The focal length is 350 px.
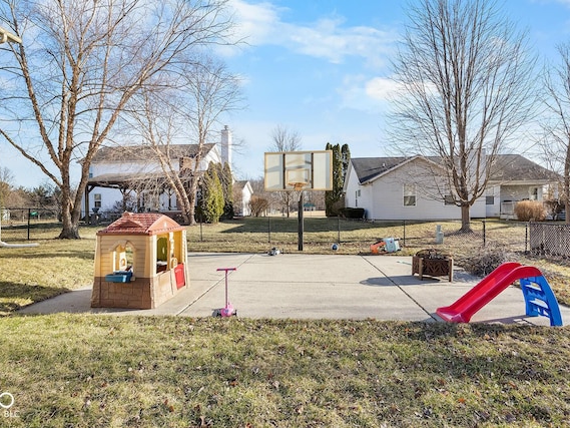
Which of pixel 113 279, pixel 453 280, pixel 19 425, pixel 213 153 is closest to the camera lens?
pixel 19 425

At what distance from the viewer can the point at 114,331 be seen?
4256 mm

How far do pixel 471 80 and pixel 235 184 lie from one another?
2675 centimetres

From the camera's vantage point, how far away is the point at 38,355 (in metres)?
3.49

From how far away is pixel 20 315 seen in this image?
16.5 feet

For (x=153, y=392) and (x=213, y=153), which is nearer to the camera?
(x=153, y=392)

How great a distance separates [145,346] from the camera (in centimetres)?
378

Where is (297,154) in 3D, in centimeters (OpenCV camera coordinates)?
(44, -219, 1291)

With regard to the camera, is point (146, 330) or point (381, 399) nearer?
point (381, 399)

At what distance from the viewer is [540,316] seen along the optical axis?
494 centimetres

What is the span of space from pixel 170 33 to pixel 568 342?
13.3 metres

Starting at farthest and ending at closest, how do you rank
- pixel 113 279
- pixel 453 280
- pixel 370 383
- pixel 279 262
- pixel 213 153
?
pixel 213 153
pixel 279 262
pixel 453 280
pixel 113 279
pixel 370 383

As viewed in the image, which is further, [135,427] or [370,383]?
[370,383]

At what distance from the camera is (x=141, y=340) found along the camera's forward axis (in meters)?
3.95

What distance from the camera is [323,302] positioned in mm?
5741

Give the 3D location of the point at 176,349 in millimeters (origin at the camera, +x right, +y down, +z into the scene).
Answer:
(-1168, 1459, 3740)

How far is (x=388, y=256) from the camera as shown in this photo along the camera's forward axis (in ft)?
37.0

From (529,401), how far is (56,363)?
421cm

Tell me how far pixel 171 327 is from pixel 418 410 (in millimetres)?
3028

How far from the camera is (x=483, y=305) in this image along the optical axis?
4656mm

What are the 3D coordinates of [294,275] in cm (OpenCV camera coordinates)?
(21, 142, 806)

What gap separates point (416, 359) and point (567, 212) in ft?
54.8

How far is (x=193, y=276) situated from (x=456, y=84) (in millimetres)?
14174
